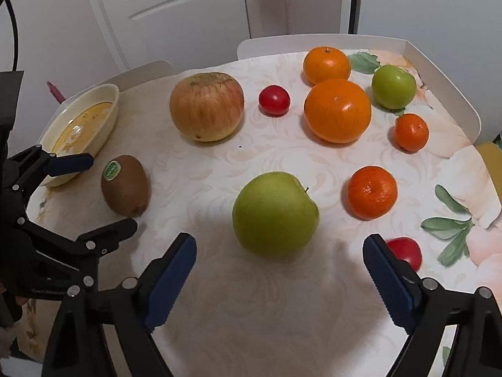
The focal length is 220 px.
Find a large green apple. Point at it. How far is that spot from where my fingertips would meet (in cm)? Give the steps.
Where the fingertips would meet: at (279, 237), depth ≈ 12.9 cm
Large green apple: at (275, 213), depth ≈ 12.1 cm
Ahead = object depth - fingertip depth = 12.1 - 12.9 = -0.8 cm
Right of the fingertips ≈ -0.3 cm
Down from the fingertips ≈ -1.6 cm
Straight-line distance = sqrt(ahead^2 + right^2 + down^2) = sqrt((-0.8)^2 + (-0.3)^2 + (-1.6)^2) = 1.8 cm
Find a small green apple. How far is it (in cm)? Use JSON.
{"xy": [393, 85], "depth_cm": 19.8}
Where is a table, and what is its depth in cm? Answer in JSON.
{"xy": [277, 309], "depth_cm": 13.1}
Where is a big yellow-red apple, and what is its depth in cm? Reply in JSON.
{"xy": [206, 106], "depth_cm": 17.1}
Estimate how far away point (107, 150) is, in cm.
22.7
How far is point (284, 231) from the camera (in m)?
0.12
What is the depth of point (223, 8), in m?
0.85
